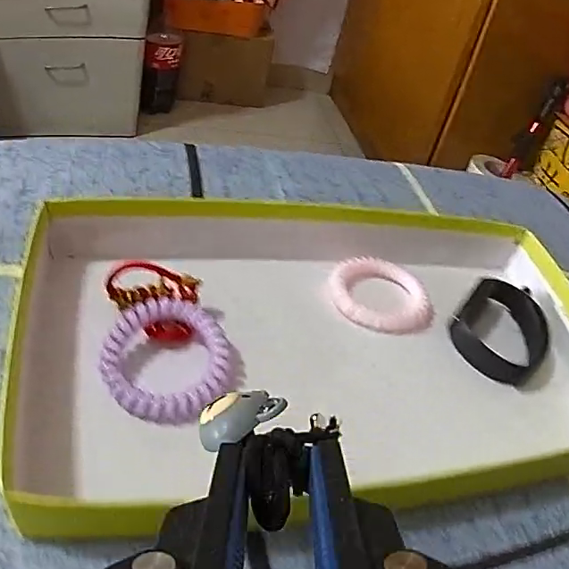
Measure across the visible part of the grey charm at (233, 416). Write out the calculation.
Actual span ≈ 2.0 cm
Edge pixels: (200, 440), (267, 393)
Span in pixels = √((267 − 200)² + (440 − 393)²) = 82 px
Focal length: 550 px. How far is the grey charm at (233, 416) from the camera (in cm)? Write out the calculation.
Distance from the camera = focal length × actual span / span in pixels = 550 × 2.0 / 82 = 13.4 cm
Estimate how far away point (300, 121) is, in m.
1.578
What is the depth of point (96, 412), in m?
0.201
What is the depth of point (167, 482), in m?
0.188
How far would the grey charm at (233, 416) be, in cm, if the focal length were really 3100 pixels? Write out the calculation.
Distance from the camera = focal length × actual span / span in pixels = 3100 × 2.0 / 82 = 75.6 cm
